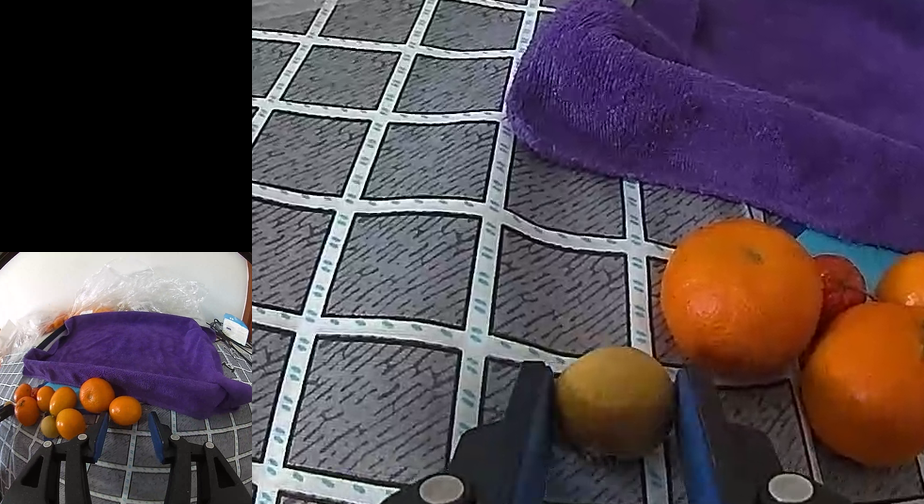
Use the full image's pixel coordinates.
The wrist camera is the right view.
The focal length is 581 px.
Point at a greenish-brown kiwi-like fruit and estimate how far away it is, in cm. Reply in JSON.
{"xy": [615, 400], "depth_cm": 11.2}
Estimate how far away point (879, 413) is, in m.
0.12
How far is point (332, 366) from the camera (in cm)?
11.9
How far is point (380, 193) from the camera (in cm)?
15.5
